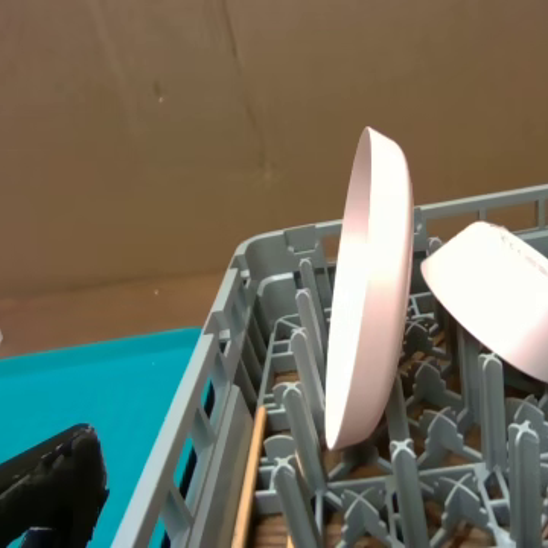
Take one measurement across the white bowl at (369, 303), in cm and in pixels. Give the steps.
Real size: about 14.8 cm
Edge pixels: (352, 443), (390, 141)
Apparent size = sqrt((390 - 352)^2 + (443 - 141)^2) = 304 px
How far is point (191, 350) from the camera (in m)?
0.487
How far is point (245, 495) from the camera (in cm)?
29.0
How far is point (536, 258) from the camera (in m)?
0.336
